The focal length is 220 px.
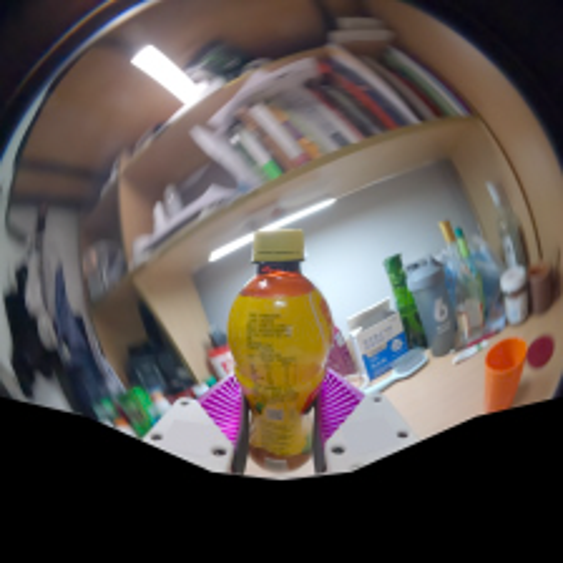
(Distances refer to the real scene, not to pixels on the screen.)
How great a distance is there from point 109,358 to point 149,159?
0.723m

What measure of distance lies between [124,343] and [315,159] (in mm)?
920

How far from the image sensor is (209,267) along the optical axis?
83.8 centimetres

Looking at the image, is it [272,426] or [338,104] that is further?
[338,104]

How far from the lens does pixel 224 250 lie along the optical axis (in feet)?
2.010

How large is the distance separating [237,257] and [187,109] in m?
0.552

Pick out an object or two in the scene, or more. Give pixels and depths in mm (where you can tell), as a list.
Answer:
- orange cup [503,375]
- blue-white box [383,345]: 455 mm
- wall shelf [353,157]: 346 mm
- green bottle [398,297]: 485 mm
- small red cup [536,355]

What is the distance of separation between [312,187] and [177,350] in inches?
21.68

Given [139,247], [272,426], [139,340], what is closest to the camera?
[272,426]

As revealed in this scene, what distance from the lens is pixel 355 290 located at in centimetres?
71.1

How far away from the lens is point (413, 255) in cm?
64.5

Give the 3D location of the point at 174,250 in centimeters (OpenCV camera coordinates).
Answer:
(-23.6, -6.6, 43.6)

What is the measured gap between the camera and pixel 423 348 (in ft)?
1.502

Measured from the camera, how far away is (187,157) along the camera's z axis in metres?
0.608

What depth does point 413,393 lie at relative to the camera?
12.52 inches

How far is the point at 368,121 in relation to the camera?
352mm

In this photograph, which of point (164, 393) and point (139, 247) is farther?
point (164, 393)

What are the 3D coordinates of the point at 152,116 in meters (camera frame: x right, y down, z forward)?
(-0.483, -0.604, 0.514)
